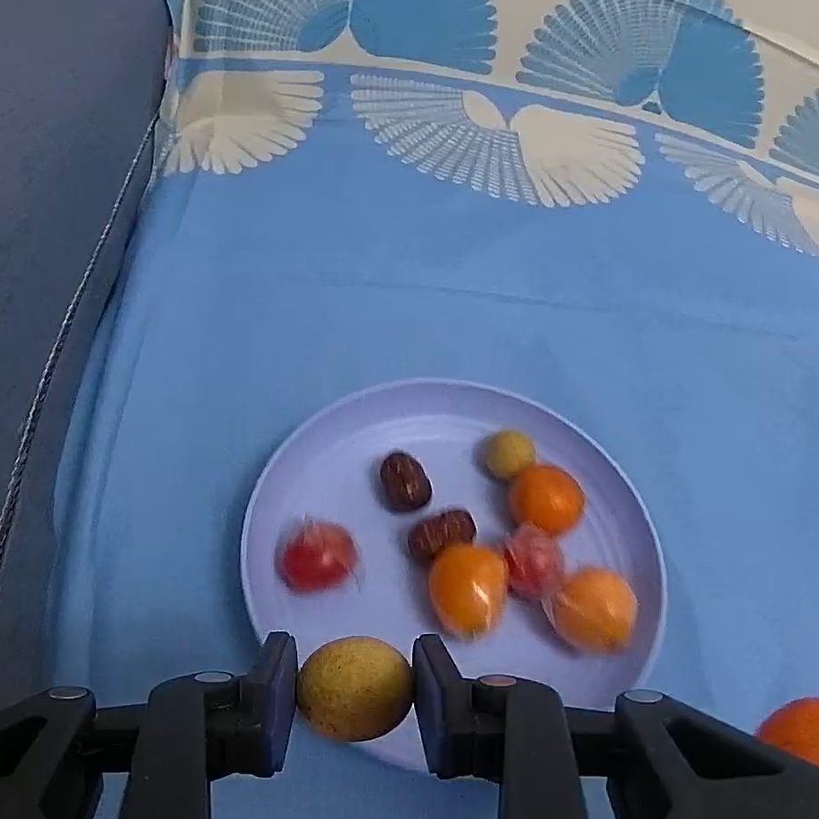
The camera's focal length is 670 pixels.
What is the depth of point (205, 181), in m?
0.465
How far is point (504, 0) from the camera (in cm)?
46.8
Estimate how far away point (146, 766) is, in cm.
7.5
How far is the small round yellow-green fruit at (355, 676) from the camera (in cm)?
14.0
